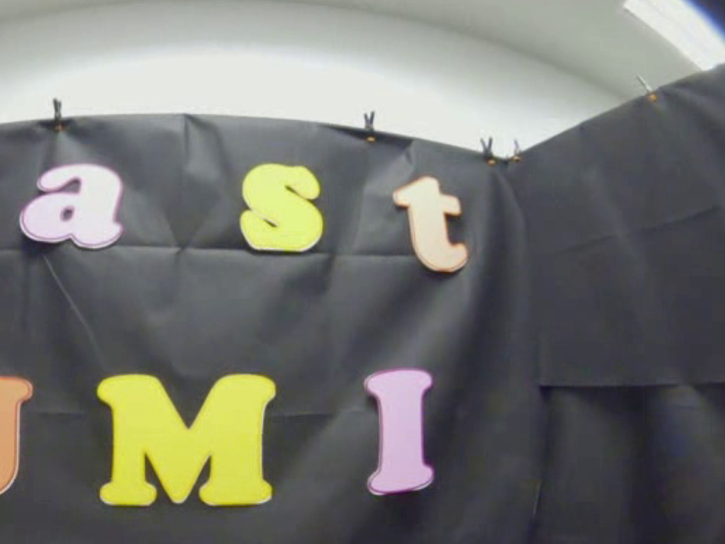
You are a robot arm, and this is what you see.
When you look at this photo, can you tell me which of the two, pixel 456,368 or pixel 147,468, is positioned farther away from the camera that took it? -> pixel 456,368
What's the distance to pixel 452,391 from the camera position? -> 101.4 cm
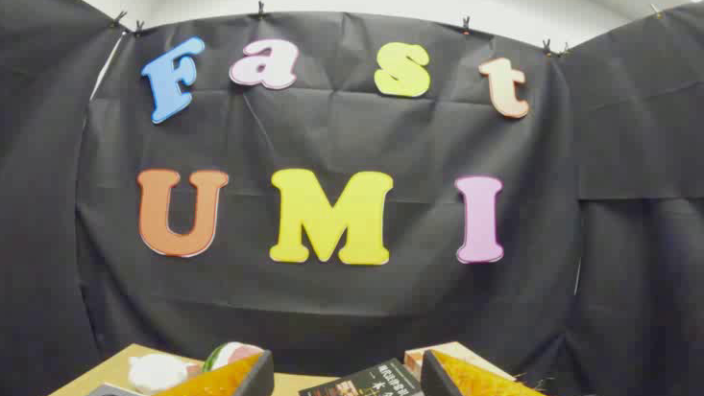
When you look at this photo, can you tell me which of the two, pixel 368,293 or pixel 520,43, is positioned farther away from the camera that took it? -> pixel 520,43
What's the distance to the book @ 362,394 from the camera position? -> 52.1 cm
